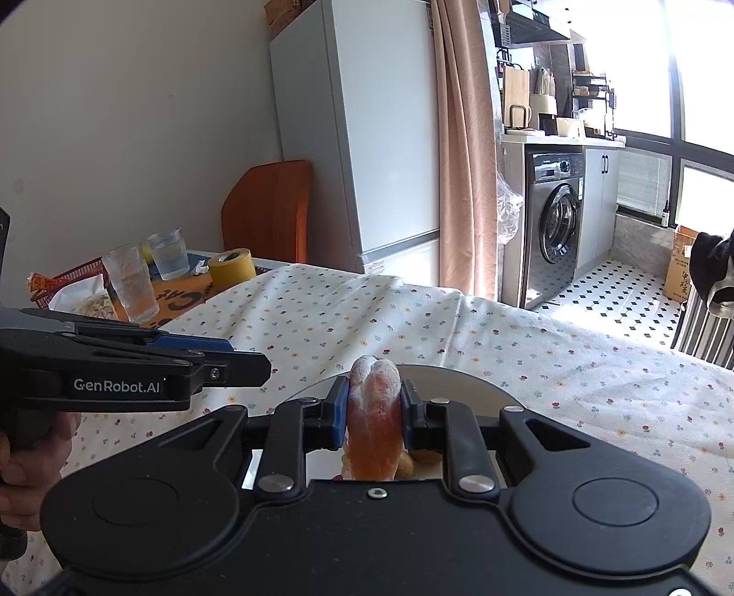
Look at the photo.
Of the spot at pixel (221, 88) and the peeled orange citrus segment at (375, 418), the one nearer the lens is the peeled orange citrus segment at (375, 418).
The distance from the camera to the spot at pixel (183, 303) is 52.3 centimeters.
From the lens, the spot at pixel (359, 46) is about 78.1 centimeters away.
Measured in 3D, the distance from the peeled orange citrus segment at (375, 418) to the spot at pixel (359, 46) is 102.5 centimeters.
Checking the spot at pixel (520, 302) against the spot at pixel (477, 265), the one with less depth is the spot at pixel (477, 265).
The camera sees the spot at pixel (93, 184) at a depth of 88.8 centimeters.
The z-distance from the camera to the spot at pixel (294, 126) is 111.5 centimeters.
